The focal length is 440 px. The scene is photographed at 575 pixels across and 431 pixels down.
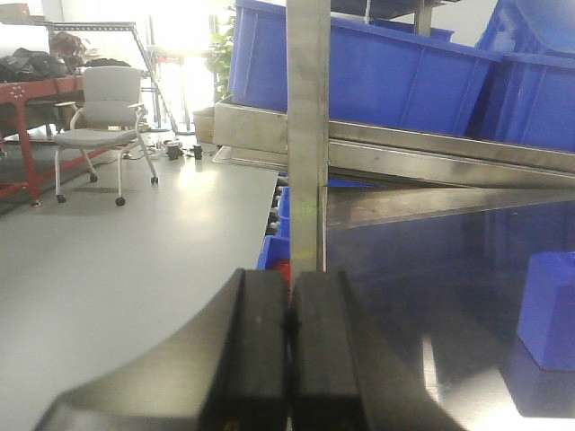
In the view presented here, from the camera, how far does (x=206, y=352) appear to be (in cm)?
7.9

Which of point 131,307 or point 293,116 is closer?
point 293,116

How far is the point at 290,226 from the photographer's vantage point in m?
0.662

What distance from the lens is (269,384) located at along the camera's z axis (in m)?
0.079

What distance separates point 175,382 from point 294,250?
57.1cm

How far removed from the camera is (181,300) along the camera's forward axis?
164.6 cm

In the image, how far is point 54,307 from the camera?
1616 millimetres

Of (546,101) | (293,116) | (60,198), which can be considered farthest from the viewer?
(60,198)

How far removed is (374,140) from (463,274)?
0.330 meters

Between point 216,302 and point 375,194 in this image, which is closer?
point 216,302

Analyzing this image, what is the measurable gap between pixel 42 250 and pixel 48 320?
0.606 metres

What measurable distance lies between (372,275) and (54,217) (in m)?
2.371

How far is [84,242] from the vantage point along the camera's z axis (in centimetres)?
212.9

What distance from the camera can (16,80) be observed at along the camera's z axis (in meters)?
2.553

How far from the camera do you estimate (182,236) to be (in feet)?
7.129

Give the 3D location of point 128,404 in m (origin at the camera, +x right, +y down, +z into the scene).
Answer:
(-0.020, 0.028, 0.061)

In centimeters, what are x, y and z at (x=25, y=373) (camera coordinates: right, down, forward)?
(-72.7, 51.4, 129.8)

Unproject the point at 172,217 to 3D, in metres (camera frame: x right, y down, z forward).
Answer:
(-0.568, 0.117, 2.404)

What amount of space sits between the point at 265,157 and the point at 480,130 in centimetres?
41.5

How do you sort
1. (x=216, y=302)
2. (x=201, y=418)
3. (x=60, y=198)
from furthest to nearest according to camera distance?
(x=60, y=198)
(x=216, y=302)
(x=201, y=418)

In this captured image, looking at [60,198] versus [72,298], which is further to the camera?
[60,198]

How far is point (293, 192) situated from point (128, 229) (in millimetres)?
1770

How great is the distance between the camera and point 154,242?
2.109 meters
